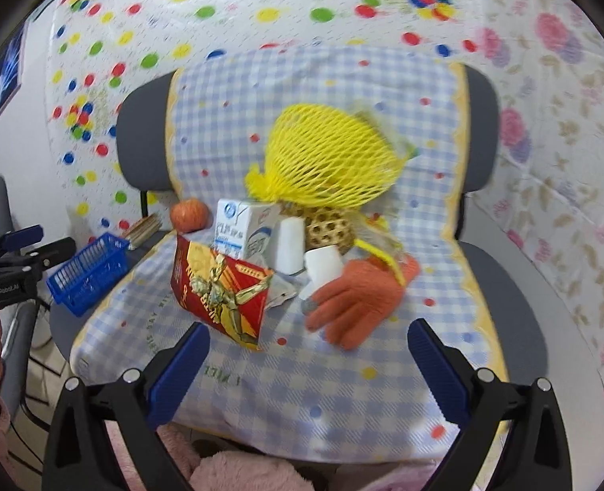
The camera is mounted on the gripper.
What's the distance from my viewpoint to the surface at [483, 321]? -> about 0.229m
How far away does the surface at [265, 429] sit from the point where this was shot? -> about 0.165m
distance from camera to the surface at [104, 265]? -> about 0.303m
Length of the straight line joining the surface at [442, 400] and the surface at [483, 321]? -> about 0.241m
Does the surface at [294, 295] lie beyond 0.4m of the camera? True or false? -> false
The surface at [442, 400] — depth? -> about 0.064m
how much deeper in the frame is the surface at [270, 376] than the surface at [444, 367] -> about 0.131m
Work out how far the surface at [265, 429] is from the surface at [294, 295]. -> about 0.158m
